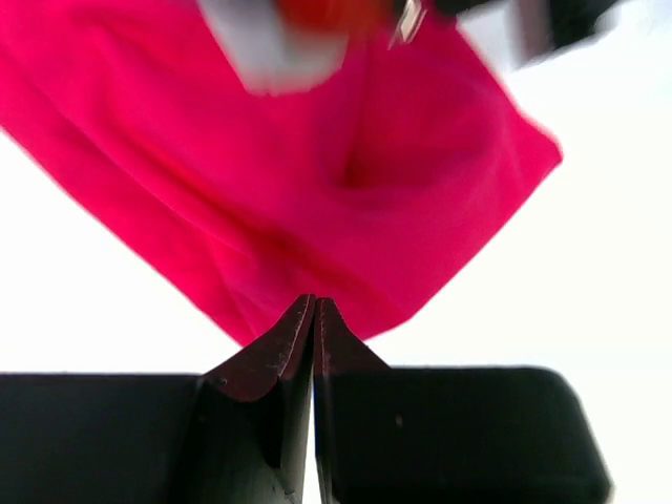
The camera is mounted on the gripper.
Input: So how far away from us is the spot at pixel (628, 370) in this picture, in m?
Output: Seen from the camera, the spot at pixel (628, 370) lies at a depth of 0.250 m.
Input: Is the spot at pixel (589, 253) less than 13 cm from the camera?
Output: no
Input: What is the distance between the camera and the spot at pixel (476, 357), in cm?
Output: From the lens, the spot at pixel (476, 357) is about 24.4 cm away.
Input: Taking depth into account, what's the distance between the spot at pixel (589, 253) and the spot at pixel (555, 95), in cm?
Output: Measured point to point, the spot at pixel (589, 253) and the spot at pixel (555, 95) are 9.0 cm apart.
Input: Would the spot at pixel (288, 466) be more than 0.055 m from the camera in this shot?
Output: yes
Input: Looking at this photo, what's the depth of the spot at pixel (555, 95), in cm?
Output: The spot at pixel (555, 95) sits 21.3 cm from the camera.
